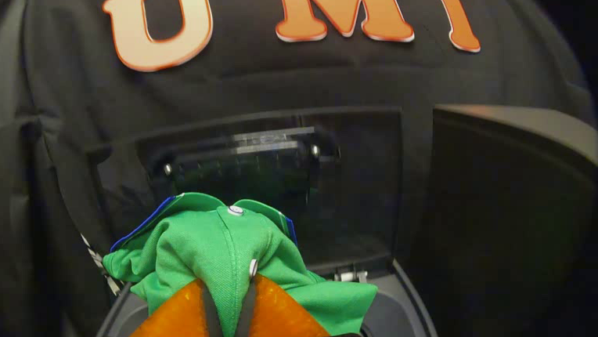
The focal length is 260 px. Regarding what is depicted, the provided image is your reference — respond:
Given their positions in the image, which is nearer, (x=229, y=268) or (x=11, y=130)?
(x=229, y=268)

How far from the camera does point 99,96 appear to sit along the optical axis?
54.0 centimetres

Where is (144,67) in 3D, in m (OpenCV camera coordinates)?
(-0.380, -0.309, 0.528)

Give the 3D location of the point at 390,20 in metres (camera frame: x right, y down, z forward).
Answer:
(0.275, -0.428, 0.534)

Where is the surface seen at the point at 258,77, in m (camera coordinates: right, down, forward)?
(-0.086, -0.248, 0.575)

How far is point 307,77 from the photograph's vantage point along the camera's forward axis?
584 millimetres

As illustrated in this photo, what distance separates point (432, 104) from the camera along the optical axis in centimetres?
63.5

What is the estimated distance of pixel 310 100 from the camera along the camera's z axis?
1.995ft

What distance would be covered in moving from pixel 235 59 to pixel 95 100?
43.9cm

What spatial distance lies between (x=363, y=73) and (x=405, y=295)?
545mm

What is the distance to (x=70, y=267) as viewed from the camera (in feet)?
1.703

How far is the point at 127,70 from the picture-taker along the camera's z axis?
0.526 meters

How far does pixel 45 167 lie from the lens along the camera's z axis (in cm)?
44.6

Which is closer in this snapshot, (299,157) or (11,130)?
(299,157)

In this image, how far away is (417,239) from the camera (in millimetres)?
355

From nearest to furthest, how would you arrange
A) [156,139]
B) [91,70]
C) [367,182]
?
[156,139]
[367,182]
[91,70]

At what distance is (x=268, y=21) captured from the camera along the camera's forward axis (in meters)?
0.517

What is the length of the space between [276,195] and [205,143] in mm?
98

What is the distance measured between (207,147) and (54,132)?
0.609 metres

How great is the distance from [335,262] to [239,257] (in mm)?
215

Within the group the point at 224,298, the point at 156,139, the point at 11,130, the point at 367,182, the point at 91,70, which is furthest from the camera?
the point at 91,70

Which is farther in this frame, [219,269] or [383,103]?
[383,103]

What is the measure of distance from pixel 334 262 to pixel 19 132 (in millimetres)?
791
